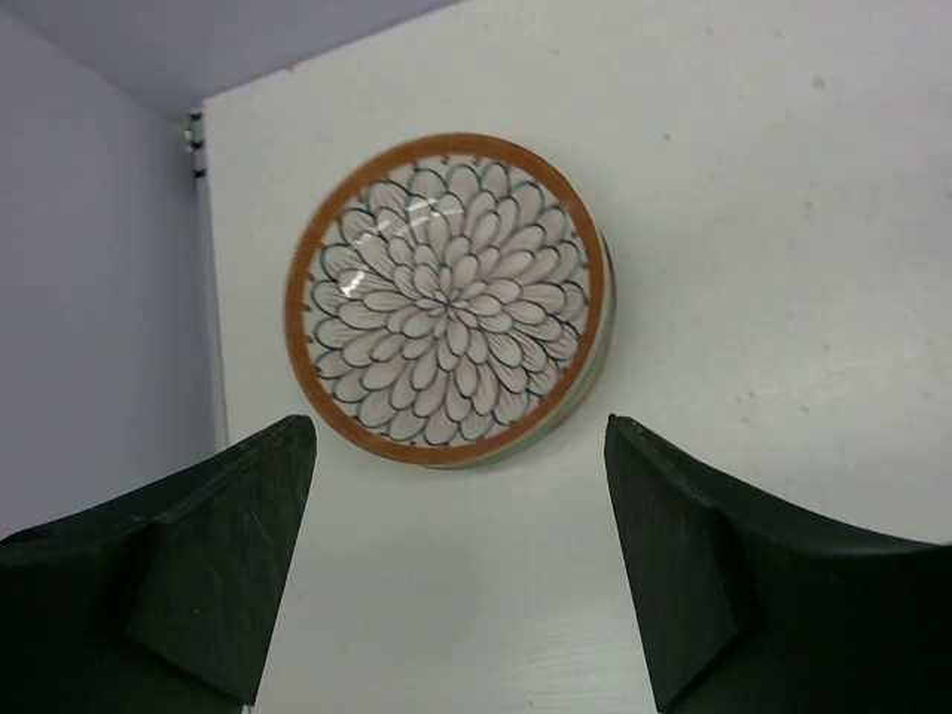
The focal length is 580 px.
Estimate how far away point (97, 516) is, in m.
0.08
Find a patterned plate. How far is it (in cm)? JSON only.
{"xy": [448, 323], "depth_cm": 36.2}
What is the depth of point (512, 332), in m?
0.35
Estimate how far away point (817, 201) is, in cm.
35.9
